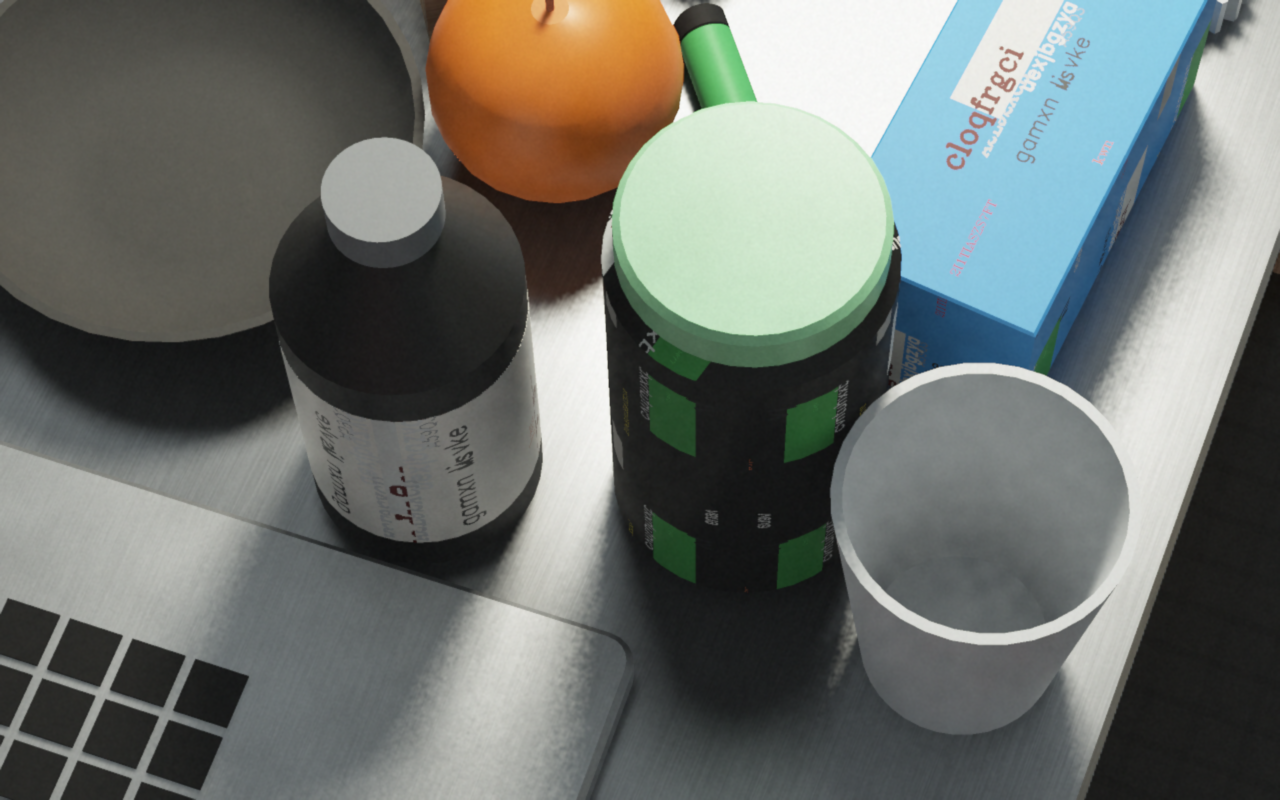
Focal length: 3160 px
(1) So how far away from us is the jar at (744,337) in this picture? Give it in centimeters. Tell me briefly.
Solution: It's 76 cm away.
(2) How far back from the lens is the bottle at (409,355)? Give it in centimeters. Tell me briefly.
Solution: Looks like 80 cm.
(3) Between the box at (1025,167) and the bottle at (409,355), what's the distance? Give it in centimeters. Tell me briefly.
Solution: ~19 cm
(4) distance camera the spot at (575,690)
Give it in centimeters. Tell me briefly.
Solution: It's roughly 87 cm from the lens.
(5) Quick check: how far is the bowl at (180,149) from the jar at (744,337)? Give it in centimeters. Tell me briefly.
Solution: Close to 27 cm.
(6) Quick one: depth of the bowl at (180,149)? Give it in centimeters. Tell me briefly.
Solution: 96 cm or so.
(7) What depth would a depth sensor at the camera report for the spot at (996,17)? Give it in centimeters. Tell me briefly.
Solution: Roughly 91 cm from the viewpoint.
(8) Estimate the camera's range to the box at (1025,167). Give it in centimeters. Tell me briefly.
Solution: About 88 cm from the camera.
